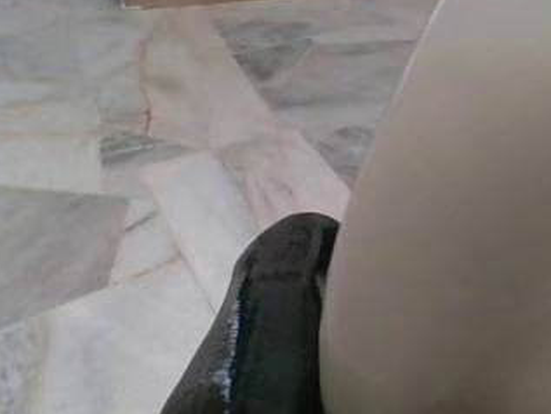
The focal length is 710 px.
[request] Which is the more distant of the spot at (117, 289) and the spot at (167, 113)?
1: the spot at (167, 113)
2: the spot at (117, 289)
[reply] 1: the spot at (167, 113)
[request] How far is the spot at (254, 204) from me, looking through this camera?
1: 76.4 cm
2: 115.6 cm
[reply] 2: 115.6 cm
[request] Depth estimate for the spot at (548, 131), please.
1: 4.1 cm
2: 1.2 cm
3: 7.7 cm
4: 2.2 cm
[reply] 3: 7.7 cm
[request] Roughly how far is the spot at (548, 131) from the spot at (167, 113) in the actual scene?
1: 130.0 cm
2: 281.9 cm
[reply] 1: 130.0 cm
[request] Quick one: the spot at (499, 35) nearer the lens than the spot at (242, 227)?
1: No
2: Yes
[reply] 2: Yes
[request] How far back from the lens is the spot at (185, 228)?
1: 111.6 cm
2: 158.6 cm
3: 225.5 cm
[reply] 1: 111.6 cm
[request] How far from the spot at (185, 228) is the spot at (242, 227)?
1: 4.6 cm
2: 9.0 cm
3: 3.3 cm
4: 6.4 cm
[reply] 2: 9.0 cm
